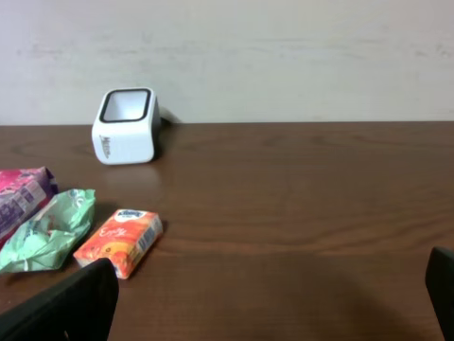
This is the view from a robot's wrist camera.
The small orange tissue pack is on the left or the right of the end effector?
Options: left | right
left
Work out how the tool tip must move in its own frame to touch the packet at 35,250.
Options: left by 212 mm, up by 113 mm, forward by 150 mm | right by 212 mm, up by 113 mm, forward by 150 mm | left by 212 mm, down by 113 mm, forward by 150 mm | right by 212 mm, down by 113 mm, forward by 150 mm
left by 212 mm, down by 113 mm, forward by 150 mm
